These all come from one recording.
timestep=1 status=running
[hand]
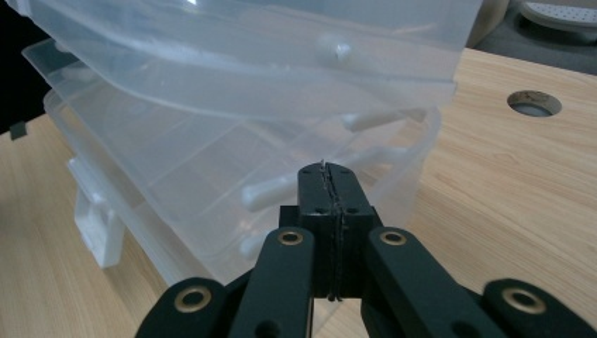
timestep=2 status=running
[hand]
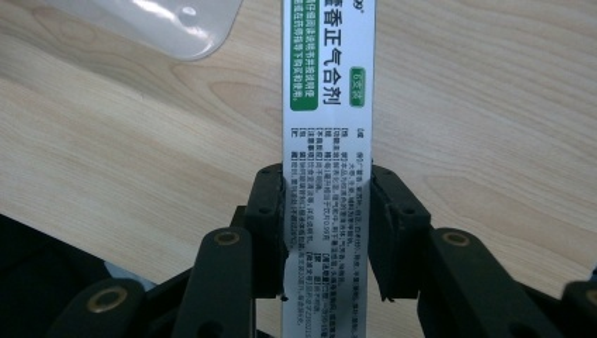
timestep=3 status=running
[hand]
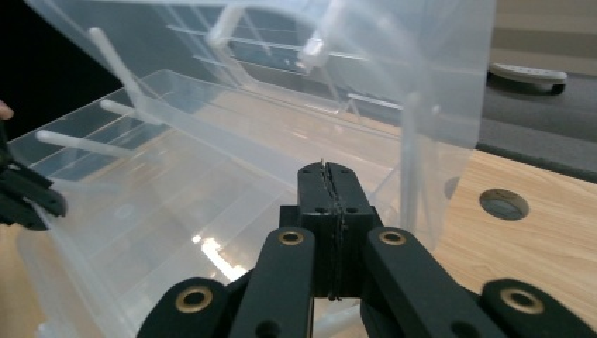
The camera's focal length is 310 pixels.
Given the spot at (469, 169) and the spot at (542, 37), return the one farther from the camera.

spot at (542, 37)

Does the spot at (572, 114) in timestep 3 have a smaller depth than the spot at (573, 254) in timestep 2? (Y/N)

N

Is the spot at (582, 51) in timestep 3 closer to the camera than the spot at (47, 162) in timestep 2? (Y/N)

N

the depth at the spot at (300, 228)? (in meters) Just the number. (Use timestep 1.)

0.078

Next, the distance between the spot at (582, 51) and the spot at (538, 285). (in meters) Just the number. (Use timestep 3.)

1.131

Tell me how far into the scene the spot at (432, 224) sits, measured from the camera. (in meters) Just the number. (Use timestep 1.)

0.252

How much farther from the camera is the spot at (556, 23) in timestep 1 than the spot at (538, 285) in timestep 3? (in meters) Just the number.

1.137

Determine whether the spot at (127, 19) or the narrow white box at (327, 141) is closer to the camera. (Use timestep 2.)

narrow white box at (327, 141)

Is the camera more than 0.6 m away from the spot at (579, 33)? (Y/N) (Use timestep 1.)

Y

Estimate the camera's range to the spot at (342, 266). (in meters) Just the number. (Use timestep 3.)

0.084

